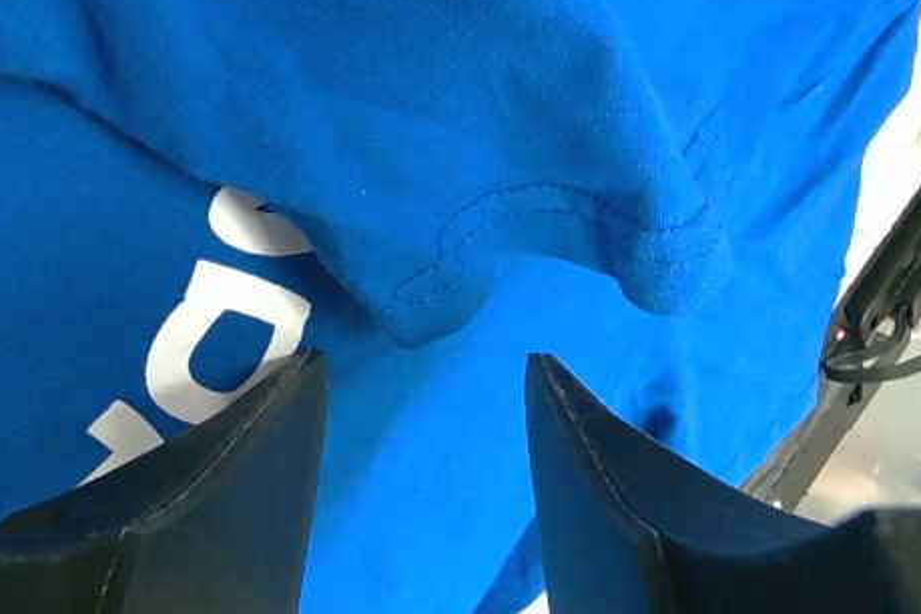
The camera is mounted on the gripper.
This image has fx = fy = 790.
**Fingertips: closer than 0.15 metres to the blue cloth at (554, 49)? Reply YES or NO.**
YES

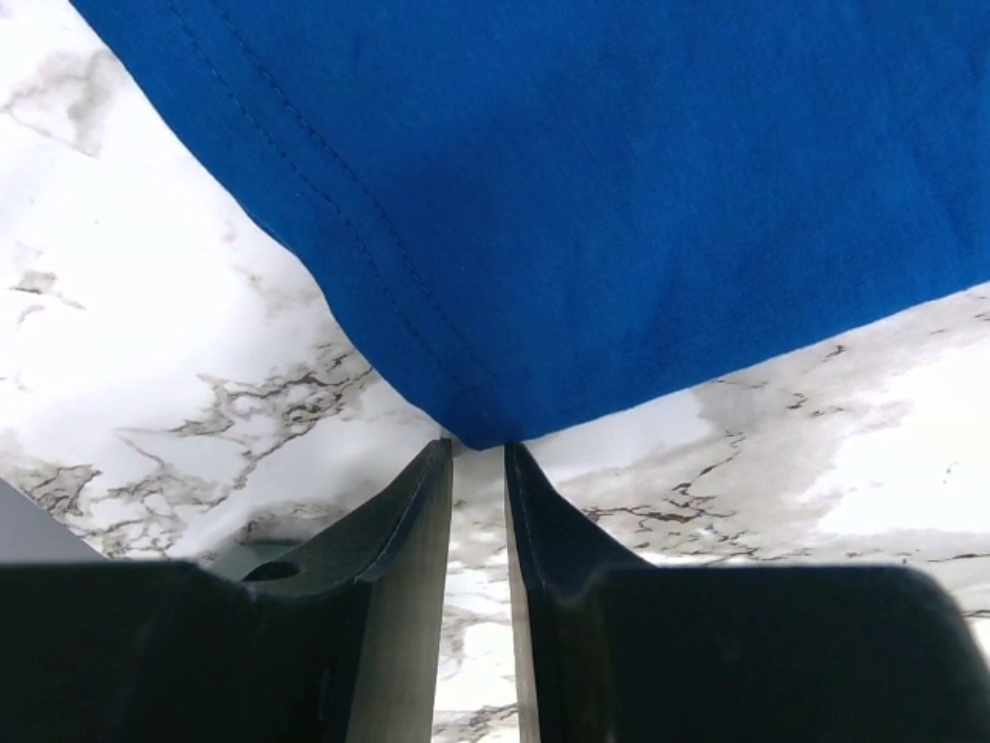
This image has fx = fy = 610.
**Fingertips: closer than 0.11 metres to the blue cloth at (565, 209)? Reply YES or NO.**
YES

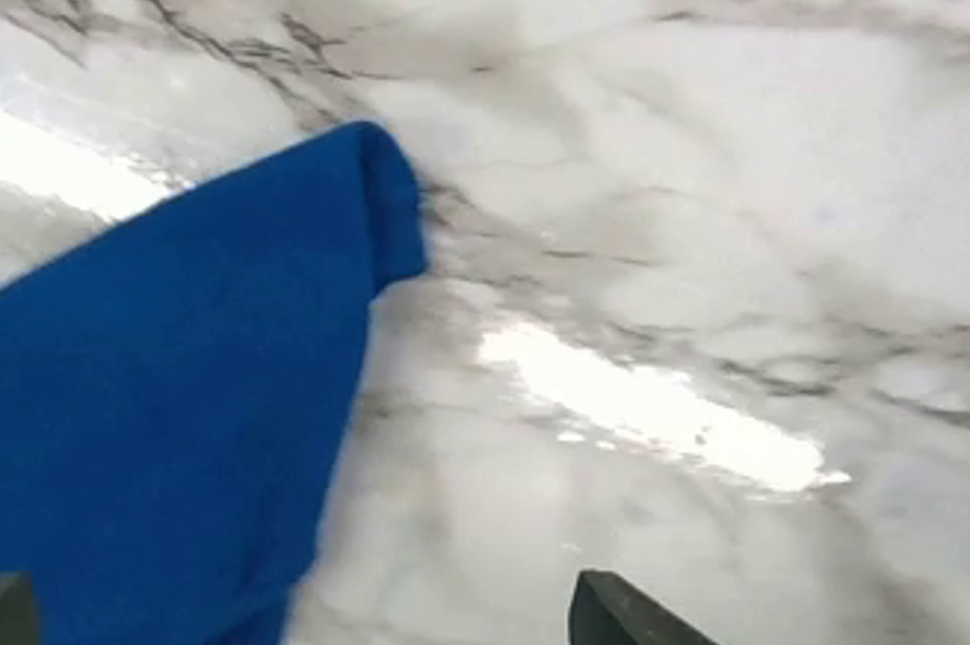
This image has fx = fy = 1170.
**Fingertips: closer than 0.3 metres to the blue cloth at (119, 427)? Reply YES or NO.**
YES

